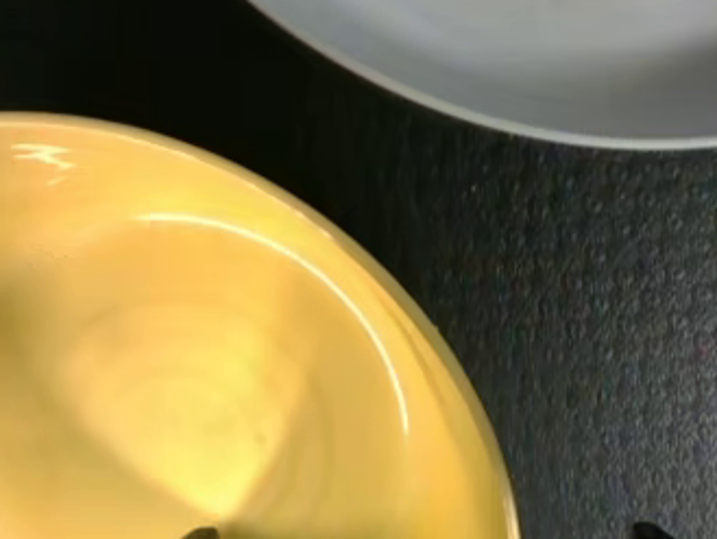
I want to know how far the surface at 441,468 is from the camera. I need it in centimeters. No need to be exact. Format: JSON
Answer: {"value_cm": 13}
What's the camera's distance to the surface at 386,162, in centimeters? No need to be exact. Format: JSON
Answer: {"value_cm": 13}
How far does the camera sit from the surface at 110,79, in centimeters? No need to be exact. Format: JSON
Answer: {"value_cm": 14}
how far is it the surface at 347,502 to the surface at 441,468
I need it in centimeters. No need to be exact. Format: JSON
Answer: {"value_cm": 2}
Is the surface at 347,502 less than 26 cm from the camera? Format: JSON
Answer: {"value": true}
